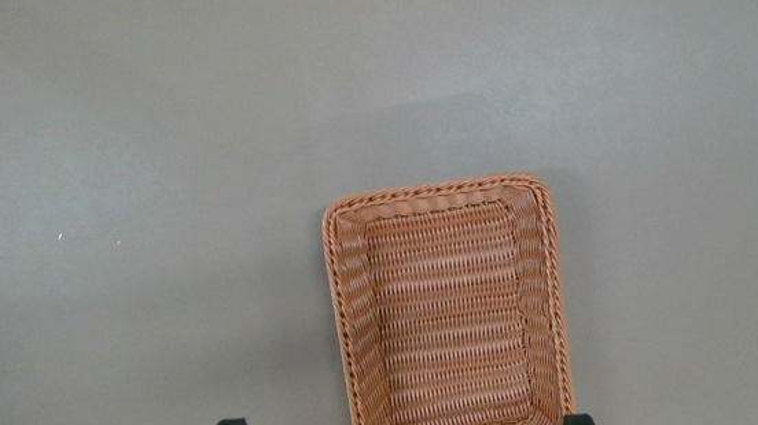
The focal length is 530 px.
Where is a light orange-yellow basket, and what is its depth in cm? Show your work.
Position in the image: (444, 268)
Edges: (342, 348), (564, 318)
Span in pixels = sqrt((564 - 342)^2 + (348 - 318)^2) = 224 px
True span ≈ 24.2 cm
Distance from the camera = focal length * true span / span in pixels = 530 * 24.2 / 224 = 57.3 cm
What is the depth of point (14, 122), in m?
0.596
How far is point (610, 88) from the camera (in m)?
0.599
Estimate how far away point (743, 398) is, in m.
0.645
